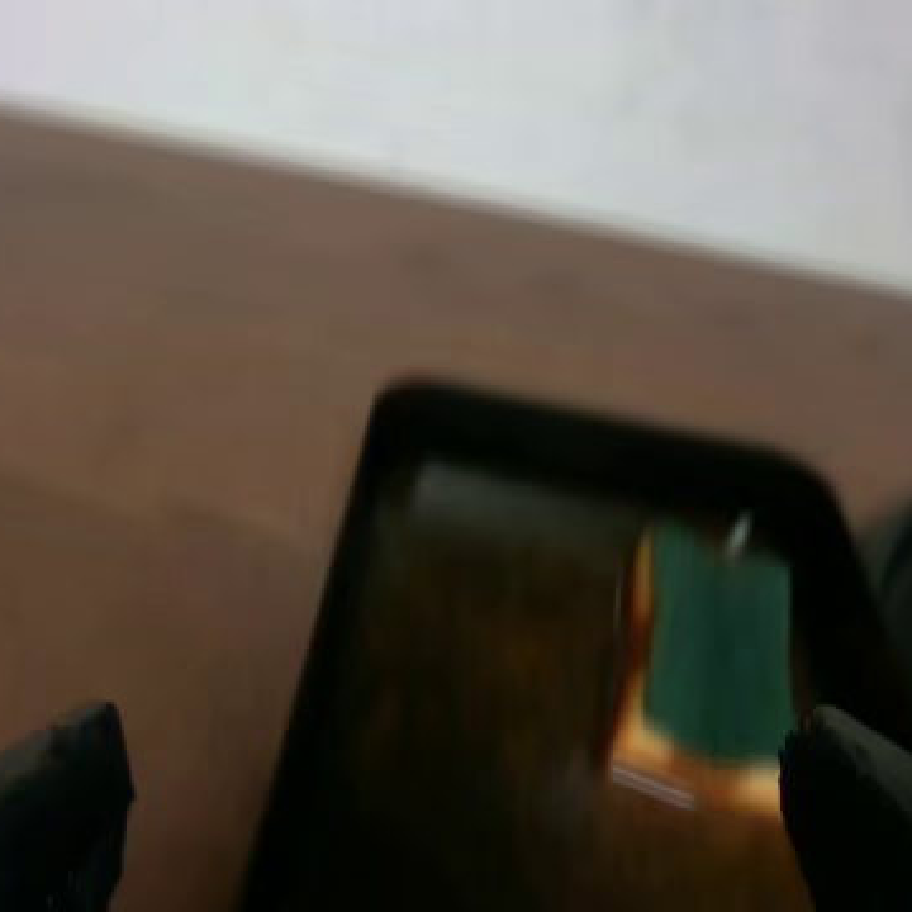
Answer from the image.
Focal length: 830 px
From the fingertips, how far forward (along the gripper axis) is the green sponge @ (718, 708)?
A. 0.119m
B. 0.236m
A. 0.119m
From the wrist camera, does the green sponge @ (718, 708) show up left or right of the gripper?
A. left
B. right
B. right
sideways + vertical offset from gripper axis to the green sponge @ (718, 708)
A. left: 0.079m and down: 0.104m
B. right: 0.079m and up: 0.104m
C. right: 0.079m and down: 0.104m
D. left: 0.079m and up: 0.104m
C. right: 0.079m and down: 0.104m
